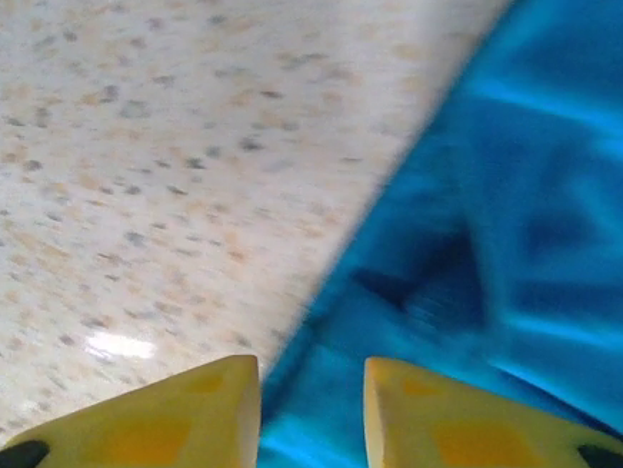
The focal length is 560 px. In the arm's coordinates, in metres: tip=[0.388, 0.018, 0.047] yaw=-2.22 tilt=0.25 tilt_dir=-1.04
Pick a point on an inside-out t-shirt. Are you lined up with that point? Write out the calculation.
Inside-out t-shirt: at (617, 155)
Where the gripper would land: (296, 295)
Offset right in the picture ~ 0.068 m
Offset up in the picture ~ 0.033 m
Picture right, in the arm's axes = (cos(yaw), sin(yaw)) = (cos(-2.22), sin(-2.22)) = (-0.605, -0.797)
Picture up, in the arm's axes = (-sin(yaw), cos(yaw)) = (0.797, -0.605)
Move = offset right * picture right + offset up * picture up = 0.068 * (-0.605, -0.797) + 0.033 * (0.797, -0.605) = (-0.015, -0.074) m
Target = tip + move = (0.388, 0.018) + (-0.015, -0.074) = (0.373, -0.056) m
Distance to move = sqrt((-0.015)**2 + (-0.074)**2) = 0.076 m
Lined up (within 0.02 m)? 0.076 >= 0.02, so no
